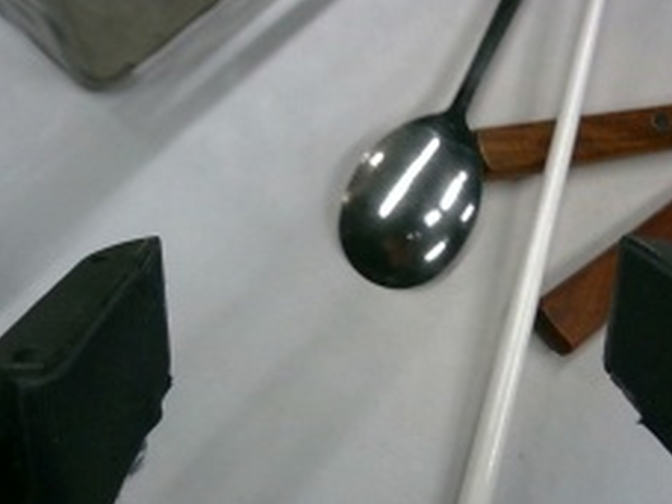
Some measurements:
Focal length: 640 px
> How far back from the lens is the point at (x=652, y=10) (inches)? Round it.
9 in
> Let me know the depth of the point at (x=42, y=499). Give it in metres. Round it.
0.07 m
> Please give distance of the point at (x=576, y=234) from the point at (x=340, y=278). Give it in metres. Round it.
0.07 m
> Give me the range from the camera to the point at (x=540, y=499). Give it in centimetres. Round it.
17 cm
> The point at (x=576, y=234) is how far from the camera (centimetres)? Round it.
19 cm
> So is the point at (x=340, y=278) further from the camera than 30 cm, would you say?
No
